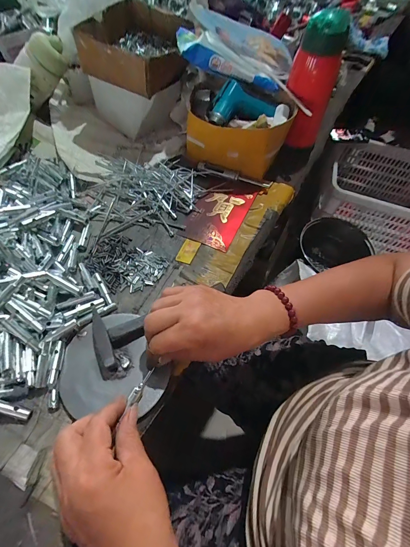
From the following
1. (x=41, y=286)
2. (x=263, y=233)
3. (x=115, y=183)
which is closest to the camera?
(x=41, y=286)

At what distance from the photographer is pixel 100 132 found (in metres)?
0.58

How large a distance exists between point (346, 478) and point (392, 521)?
4.3 centimetres

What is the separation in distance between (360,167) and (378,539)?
144.4cm

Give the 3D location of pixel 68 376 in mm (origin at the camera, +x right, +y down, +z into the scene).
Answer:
(-155, 117, 316)

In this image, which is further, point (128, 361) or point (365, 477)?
point (128, 361)

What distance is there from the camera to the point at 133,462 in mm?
245

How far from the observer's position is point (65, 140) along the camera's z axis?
1.828 ft

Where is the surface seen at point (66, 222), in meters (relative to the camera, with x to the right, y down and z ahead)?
(-0.219, -0.080, 0.439)

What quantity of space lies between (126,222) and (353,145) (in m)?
1.20

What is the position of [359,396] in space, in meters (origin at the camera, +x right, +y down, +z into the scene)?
(0.151, 0.119, 0.270)

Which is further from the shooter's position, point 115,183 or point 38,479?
point 115,183

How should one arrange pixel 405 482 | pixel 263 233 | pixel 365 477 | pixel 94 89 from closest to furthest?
pixel 405 482, pixel 365 477, pixel 263 233, pixel 94 89

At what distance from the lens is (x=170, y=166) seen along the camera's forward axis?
52.9 cm

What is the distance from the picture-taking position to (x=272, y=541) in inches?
12.51

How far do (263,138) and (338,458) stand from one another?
17.08 inches

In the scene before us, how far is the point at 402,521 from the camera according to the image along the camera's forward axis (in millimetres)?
195

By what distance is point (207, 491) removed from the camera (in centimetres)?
43.1

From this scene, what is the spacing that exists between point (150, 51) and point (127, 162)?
25.9 centimetres

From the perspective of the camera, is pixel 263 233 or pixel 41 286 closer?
pixel 41 286

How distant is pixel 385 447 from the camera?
0.23m

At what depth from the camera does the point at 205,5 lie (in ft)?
1.94

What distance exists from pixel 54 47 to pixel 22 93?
105mm
